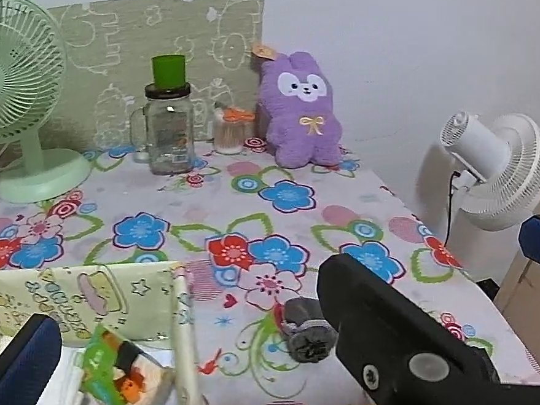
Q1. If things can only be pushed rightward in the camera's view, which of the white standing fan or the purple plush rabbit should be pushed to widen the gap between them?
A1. the white standing fan

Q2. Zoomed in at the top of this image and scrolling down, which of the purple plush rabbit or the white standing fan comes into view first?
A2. the purple plush rabbit

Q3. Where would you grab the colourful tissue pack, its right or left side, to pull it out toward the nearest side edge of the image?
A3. left

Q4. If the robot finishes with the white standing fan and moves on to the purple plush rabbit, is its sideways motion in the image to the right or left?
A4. left

